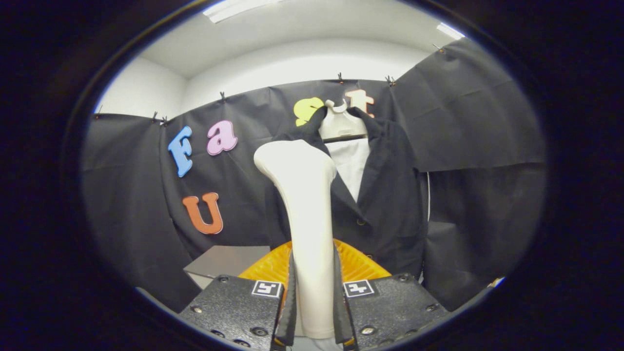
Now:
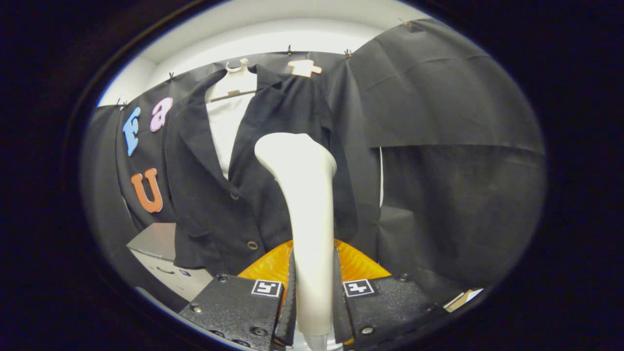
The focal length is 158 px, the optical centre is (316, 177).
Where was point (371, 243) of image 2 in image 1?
[419, 253]
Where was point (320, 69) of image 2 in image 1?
[372, 99]
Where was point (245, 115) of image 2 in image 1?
[367, 159]
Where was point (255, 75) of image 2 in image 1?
[360, 119]
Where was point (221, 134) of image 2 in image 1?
[347, 174]
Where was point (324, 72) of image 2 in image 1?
[376, 102]
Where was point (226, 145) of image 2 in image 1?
[354, 184]
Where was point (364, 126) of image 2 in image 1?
[415, 152]
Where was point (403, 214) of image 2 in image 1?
[447, 227]
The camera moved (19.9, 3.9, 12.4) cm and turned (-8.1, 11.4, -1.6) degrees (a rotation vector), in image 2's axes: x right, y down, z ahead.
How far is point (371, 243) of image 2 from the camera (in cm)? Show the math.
In image 1: (419, 253)
Lens distortion: too large to triangulate
Estimated depth ≈ 93.6 cm
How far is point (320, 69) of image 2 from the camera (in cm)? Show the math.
In image 1: (372, 99)
Lens distortion: too large to triangulate
Estimated depth ≈ 76.9 cm
